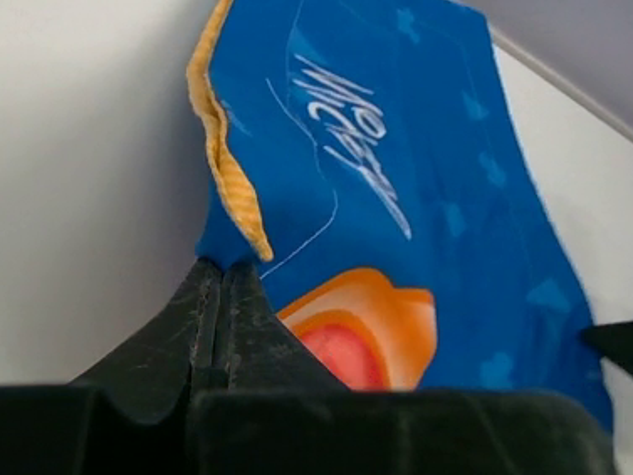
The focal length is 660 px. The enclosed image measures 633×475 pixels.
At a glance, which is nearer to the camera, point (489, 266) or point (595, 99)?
point (489, 266)

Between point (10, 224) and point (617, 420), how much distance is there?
1.558ft

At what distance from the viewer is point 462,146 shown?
512 millimetres

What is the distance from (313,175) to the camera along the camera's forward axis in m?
0.367

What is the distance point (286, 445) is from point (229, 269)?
106mm

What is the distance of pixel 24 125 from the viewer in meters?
0.294

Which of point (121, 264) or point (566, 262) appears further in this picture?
point (566, 262)

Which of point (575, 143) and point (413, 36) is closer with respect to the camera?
point (413, 36)

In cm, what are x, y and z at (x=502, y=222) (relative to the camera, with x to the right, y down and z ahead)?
(14.0, -1.2, 51.3)

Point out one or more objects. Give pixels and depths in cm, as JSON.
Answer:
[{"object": "cloth", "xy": [383, 160], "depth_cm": 43.2}]

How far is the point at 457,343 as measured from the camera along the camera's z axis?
42.9 cm

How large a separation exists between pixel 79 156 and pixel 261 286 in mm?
213

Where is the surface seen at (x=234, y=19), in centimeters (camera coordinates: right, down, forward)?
(-4.5, -12.0, 35.3)

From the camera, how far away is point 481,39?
57.5 centimetres

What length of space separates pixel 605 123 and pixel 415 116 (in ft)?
1.204

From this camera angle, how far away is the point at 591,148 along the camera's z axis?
70.3cm

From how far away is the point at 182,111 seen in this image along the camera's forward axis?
1.178 ft

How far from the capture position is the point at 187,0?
0.393 m
